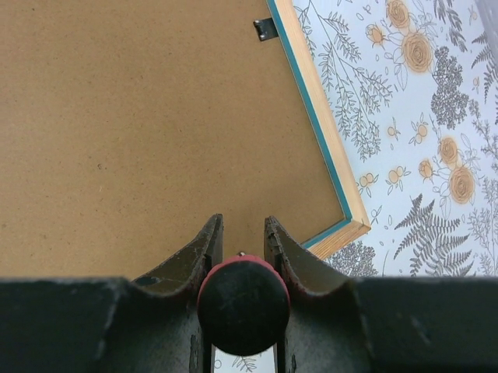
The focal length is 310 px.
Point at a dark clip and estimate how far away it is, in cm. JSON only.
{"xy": [265, 26], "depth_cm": 22.7}
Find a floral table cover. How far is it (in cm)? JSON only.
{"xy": [407, 66], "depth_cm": 29.5}
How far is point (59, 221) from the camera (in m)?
0.18
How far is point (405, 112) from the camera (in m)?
0.29
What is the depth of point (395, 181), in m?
0.29
